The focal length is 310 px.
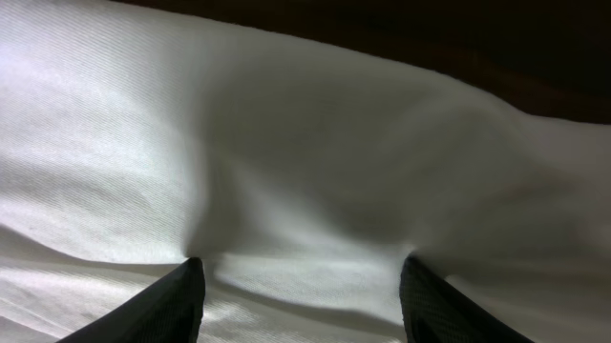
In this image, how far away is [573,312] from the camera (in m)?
0.096

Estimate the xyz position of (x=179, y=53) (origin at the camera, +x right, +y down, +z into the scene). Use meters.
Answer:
(-0.030, -0.028, 0.075)

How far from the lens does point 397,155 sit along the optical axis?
80 millimetres

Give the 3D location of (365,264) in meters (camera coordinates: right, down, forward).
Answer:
(0.019, 0.029, 0.096)

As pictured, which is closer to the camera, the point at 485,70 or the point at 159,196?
the point at 485,70

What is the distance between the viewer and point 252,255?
100 mm

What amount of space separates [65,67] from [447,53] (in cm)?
9.4

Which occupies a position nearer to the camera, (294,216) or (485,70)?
(485,70)

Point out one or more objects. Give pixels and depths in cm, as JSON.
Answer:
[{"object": "cloth", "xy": [286, 142], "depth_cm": 8.2}]

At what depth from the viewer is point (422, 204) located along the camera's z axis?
85mm

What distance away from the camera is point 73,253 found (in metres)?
0.108

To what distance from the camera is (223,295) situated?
10.9 cm

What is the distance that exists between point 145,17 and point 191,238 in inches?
2.53

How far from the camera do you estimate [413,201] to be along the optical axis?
0.280 feet

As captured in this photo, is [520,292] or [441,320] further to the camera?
[520,292]

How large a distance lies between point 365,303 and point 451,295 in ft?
0.129

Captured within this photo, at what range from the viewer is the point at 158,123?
0.083m

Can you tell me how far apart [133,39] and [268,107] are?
3.6 cm
